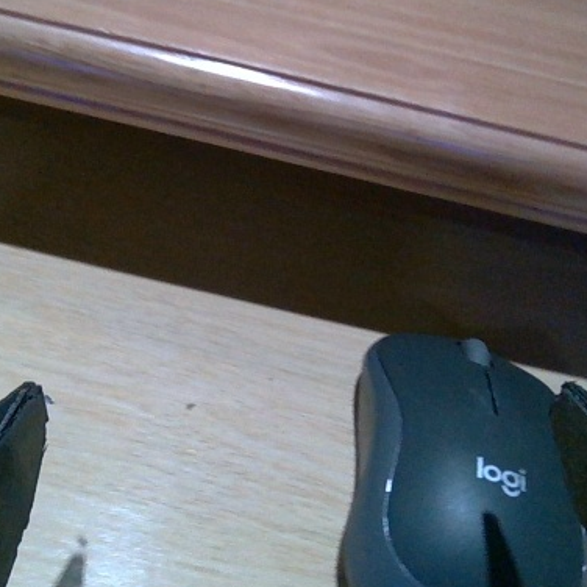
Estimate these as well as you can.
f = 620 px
Using the gripper's own axes, the move from the fingertips to the mouse at pixel (469, 486) is 44 millimetres right, 44 millimetres down and 22 millimetres forward.
Relative to the jaws, the side-to-side position of the pale pull-out tray at pixel (56, 356) is 65 millimetres left.
The fingertips would come level with the pale pull-out tray at pixel (56, 356) after a forward move of 75 millimetres.
